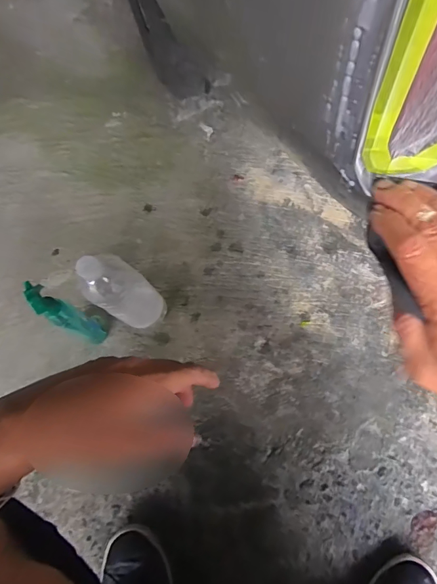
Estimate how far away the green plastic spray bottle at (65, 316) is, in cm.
68.3
